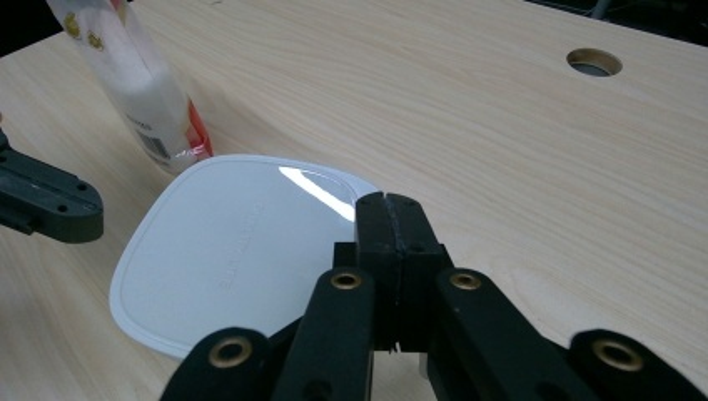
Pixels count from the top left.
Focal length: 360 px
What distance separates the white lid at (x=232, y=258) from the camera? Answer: about 9.3 centimeters
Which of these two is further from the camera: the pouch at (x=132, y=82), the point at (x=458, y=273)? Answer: the pouch at (x=132, y=82)
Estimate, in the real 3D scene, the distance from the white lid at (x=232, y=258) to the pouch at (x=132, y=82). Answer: about 17.4 centimeters
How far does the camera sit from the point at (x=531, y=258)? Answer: about 23.4 centimeters
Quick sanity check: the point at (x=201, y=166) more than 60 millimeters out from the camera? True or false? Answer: true
